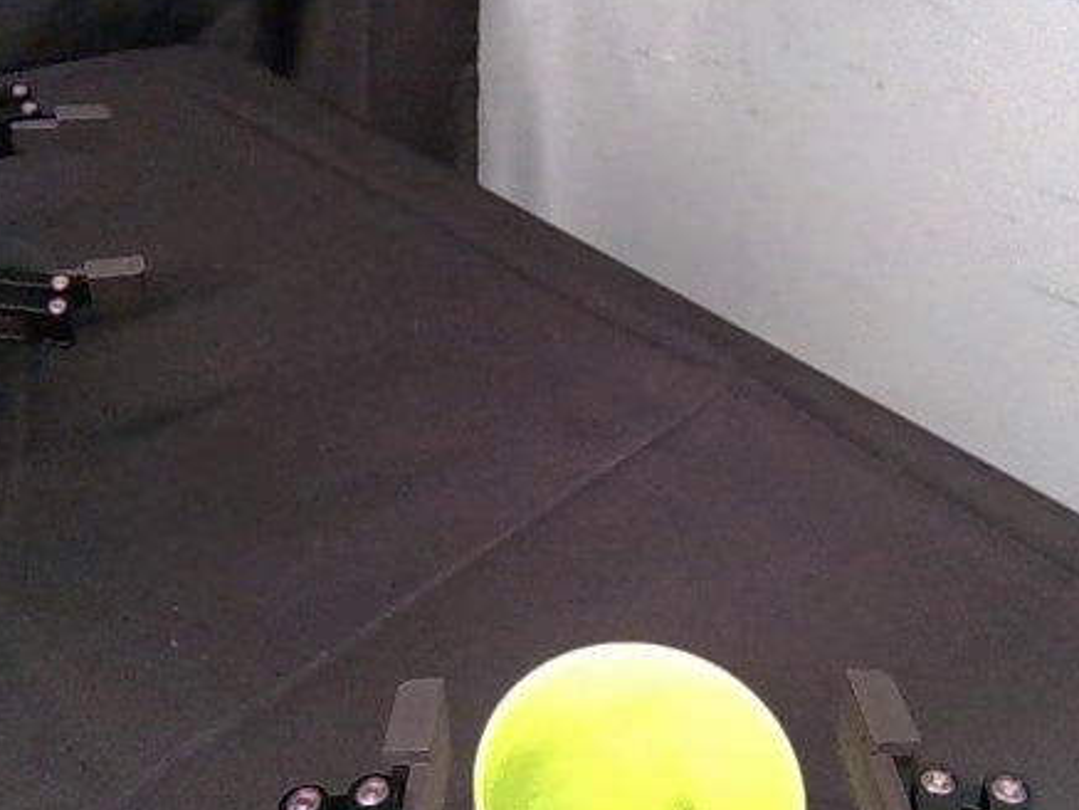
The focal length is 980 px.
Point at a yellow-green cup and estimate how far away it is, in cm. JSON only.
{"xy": [635, 776], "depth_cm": 23.2}
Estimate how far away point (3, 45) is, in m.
0.69
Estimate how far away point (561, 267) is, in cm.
53.7
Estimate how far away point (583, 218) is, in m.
0.95
